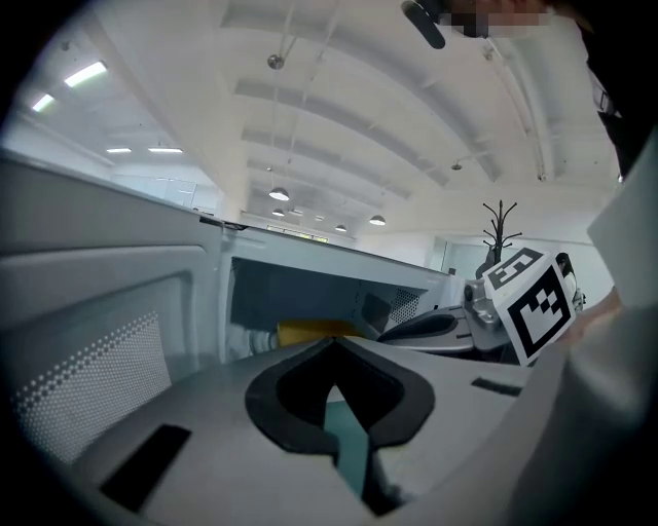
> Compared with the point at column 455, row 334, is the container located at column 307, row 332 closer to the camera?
No
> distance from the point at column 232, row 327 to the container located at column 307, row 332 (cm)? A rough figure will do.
15 centimetres
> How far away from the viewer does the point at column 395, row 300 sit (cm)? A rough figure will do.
30 centimetres
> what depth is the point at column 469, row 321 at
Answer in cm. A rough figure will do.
12 centimetres
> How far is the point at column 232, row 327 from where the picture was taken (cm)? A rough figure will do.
25 centimetres
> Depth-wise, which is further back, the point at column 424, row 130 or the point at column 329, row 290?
The point at column 424, row 130
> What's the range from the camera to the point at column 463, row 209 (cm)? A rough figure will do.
351 centimetres
